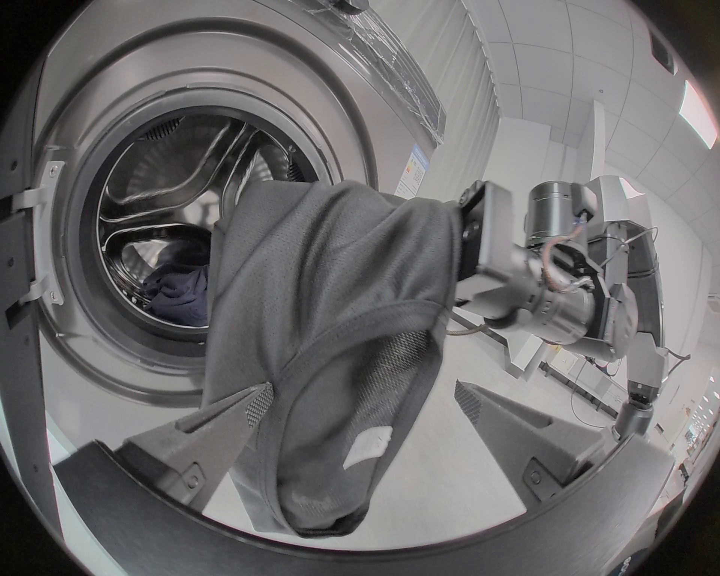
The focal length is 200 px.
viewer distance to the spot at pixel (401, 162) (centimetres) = 27
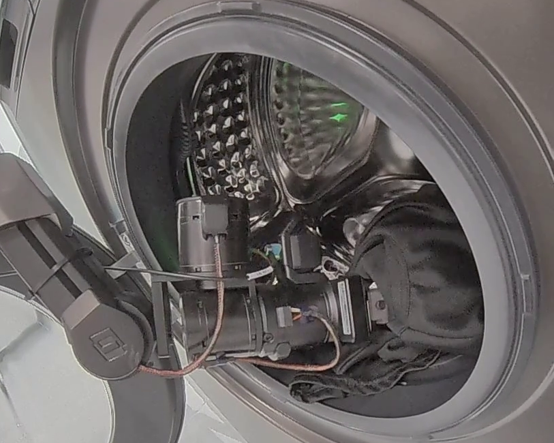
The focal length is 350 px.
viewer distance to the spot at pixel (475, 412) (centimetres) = 17
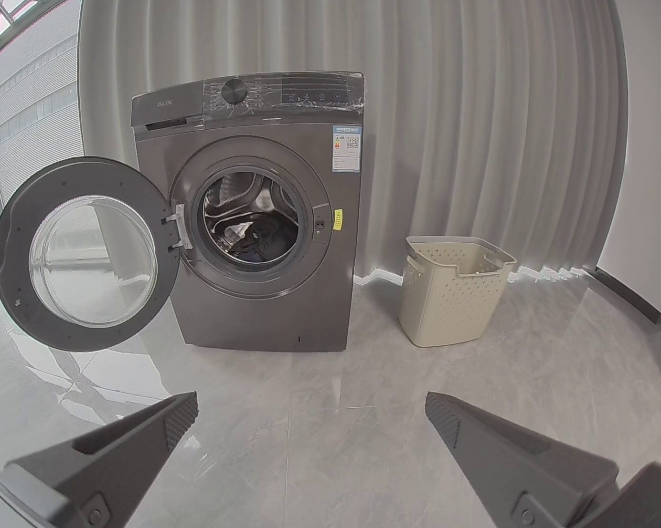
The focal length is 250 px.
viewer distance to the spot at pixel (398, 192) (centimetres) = 119
